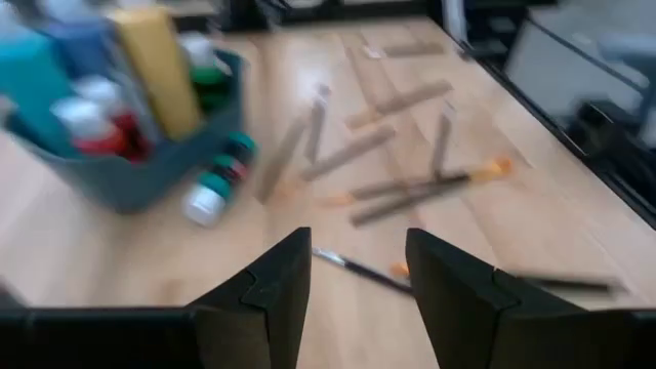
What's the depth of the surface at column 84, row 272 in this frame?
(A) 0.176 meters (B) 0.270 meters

B

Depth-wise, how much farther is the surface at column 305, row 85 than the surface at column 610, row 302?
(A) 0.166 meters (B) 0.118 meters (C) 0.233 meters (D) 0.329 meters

C

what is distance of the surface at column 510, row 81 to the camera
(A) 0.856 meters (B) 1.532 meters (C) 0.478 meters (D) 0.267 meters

C

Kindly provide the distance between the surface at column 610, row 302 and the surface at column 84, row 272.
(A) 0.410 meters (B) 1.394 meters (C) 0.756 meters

A

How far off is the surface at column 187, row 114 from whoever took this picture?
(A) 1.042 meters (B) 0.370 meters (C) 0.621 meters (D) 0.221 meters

B

